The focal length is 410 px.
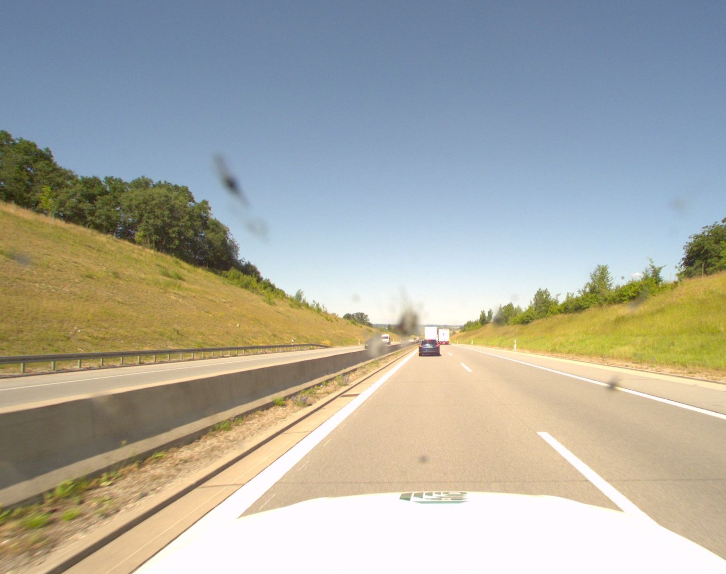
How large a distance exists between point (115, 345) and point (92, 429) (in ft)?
87.4

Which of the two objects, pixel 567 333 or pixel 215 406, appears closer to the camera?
pixel 215 406

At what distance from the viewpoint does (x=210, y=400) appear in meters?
7.09

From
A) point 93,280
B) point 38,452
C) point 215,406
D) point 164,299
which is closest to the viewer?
point 38,452

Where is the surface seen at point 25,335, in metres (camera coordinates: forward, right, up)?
(24.34, -17.10, -2.69)

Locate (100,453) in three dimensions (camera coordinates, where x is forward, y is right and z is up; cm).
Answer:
(474, -274, -179)

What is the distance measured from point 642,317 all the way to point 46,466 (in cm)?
3270

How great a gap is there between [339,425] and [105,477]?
355cm

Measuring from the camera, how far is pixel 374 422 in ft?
24.0

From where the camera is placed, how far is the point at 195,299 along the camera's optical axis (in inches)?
2255

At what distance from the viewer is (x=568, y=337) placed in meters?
34.0

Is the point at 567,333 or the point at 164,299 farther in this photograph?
the point at 164,299

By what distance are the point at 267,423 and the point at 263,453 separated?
1.84 meters

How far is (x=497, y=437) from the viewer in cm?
578

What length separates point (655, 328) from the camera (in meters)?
23.4

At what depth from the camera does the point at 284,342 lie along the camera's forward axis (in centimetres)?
5672

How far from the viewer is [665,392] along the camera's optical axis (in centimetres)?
947

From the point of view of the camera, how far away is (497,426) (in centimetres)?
652

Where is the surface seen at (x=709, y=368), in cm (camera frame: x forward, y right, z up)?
(1375, 1333, -300)

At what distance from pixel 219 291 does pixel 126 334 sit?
45170mm

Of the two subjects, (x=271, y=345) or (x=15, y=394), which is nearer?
(x=15, y=394)

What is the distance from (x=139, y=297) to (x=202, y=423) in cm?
4214

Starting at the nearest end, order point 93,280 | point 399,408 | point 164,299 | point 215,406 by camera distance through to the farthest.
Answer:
1. point 215,406
2. point 399,408
3. point 93,280
4. point 164,299
